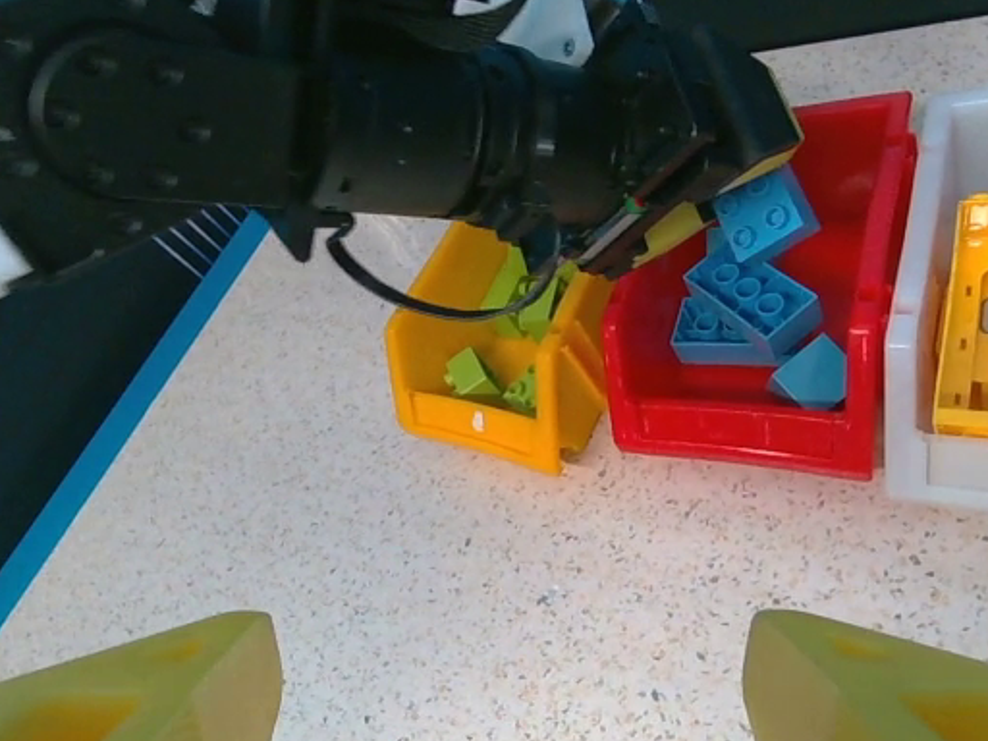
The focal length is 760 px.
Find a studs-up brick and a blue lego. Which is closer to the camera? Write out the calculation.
Studs-up brick: pixel (759, 301), depth ~ 36.3 cm
Blue lego: pixel (763, 215), depth ~ 31.4 cm
Compare the depths: 31.4 < 36.3
Closer to the camera: blue lego
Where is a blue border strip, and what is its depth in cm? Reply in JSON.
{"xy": [43, 535], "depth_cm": 64.9}
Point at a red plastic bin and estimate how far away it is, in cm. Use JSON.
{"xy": [678, 410], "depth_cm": 35.5}
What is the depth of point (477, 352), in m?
0.486
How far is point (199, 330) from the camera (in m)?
0.722
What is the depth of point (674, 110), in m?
0.244
